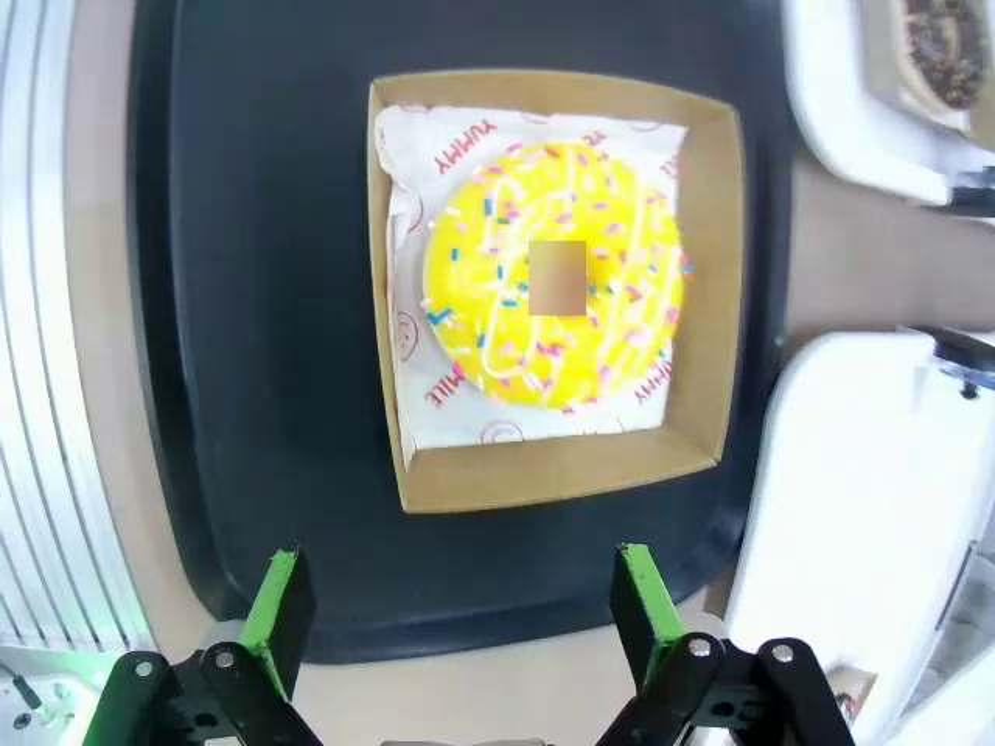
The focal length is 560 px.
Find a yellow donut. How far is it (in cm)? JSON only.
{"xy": [554, 190], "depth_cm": 16.8}
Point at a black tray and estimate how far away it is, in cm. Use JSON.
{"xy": [246, 128], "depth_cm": 17.3}
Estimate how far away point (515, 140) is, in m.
0.191
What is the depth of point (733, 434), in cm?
25.7
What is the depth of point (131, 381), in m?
0.183
